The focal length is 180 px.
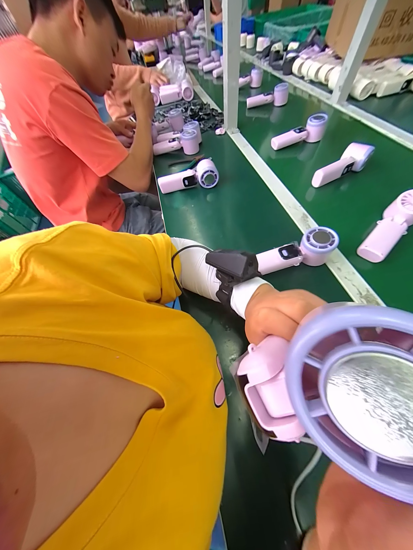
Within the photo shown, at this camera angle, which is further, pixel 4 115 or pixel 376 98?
pixel 376 98

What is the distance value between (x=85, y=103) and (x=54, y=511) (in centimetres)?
66.4

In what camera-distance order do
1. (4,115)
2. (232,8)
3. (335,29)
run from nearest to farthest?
(4,115) → (232,8) → (335,29)

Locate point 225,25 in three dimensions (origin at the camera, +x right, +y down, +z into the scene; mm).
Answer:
(50, -651, 463)

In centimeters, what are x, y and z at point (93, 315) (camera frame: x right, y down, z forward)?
(-10.2, 3.7, 16.1)

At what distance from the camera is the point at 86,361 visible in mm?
144

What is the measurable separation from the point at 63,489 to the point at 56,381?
0.062m

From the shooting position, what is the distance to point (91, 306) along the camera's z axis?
6.36 inches

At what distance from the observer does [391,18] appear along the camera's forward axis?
2.075ft

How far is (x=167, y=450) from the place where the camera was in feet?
0.514

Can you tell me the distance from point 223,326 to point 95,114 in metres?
0.597

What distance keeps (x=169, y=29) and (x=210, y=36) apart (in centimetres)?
112.4

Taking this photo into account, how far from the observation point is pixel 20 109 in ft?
1.270

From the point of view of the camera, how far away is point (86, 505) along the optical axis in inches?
4.44

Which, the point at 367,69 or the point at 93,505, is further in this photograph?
the point at 367,69

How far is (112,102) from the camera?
3.732ft

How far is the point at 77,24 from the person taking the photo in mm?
452

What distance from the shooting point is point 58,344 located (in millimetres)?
137

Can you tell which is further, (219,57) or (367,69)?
(219,57)

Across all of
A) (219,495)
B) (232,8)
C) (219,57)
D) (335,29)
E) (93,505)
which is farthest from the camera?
(219,57)

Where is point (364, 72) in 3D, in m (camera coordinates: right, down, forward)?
(0.652, -0.834, 0.731)

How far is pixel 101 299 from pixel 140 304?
38mm

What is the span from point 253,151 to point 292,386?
679 millimetres
